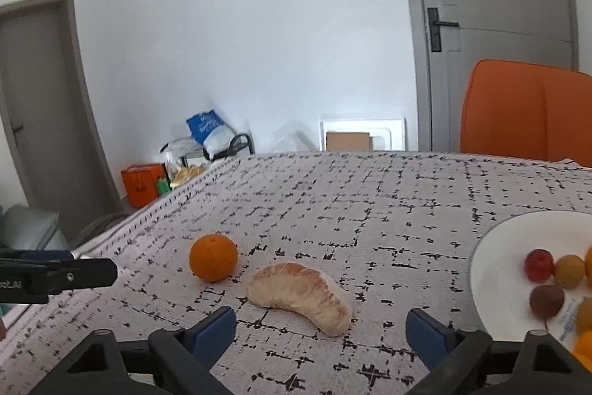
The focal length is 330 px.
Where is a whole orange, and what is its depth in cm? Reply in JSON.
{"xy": [214, 257], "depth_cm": 25.7}
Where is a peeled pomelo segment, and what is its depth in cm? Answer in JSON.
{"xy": [301, 291], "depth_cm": 22.4}
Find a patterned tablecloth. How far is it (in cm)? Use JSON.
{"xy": [397, 207], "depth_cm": 33.6}
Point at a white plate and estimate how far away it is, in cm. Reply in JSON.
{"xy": [506, 243], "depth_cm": 21.3}
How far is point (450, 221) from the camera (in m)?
0.297
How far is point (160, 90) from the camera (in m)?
1.951
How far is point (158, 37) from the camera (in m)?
1.734
